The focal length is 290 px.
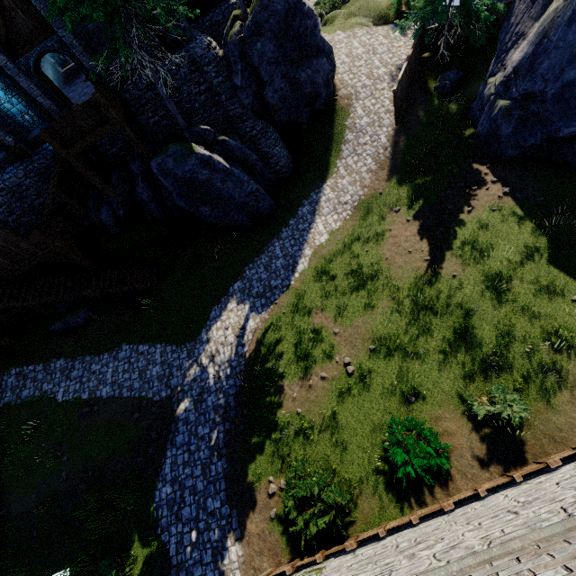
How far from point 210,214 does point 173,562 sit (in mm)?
15863

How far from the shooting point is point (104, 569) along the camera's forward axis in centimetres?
1076

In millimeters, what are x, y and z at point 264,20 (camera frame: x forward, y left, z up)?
(12859, 1065, 11955)

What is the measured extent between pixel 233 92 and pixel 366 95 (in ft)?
27.1

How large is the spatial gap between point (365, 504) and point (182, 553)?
7199 mm

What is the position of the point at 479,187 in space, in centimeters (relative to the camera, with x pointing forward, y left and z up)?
(1380, -917, 481)

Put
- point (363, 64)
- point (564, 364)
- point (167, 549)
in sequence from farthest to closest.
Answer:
point (363, 64)
point (167, 549)
point (564, 364)

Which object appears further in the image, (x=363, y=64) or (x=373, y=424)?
(x=363, y=64)

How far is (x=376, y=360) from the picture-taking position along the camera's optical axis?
1169cm

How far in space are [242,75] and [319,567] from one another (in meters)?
19.8

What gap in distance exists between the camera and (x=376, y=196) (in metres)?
15.7

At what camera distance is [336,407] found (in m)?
11.4

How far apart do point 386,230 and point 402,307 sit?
4.37 meters

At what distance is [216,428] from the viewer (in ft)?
41.7

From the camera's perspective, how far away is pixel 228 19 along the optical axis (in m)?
16.3

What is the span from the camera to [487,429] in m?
9.36

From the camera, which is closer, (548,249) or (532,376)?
(532,376)

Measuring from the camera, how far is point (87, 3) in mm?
9516

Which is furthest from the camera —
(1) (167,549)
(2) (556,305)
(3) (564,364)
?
(1) (167,549)

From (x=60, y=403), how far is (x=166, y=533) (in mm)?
9032

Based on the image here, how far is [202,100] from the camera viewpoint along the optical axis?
632 inches

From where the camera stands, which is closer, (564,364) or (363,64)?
(564,364)

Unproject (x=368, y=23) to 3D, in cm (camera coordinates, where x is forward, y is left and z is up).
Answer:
(2072, -579, 1900)
